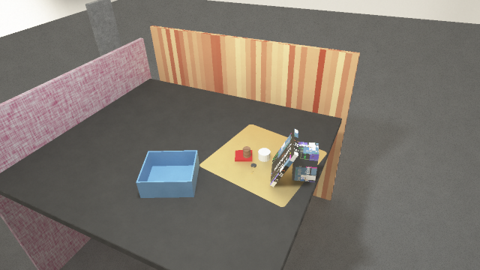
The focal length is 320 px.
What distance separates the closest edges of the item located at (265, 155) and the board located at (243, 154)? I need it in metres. 0.021m
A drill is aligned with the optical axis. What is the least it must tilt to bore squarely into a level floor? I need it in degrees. 55 deg
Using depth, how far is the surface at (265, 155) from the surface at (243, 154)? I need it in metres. 0.084m
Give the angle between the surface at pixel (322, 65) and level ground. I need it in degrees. 90 deg
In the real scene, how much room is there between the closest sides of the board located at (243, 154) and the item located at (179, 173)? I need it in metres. 0.129m
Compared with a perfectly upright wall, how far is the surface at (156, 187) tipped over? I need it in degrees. 0 deg
